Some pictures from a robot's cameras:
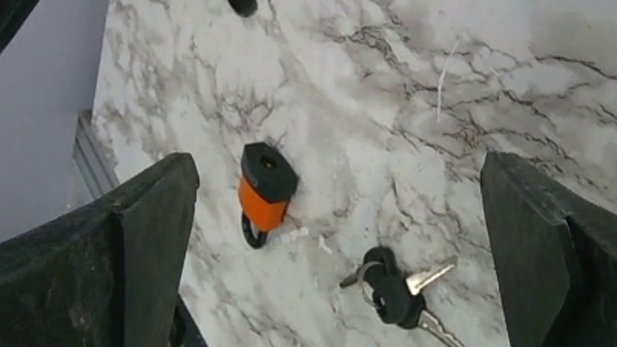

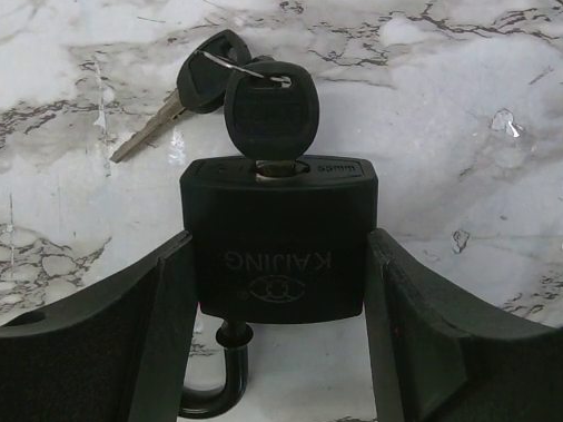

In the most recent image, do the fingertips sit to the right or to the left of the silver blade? right
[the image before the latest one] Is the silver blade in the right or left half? right
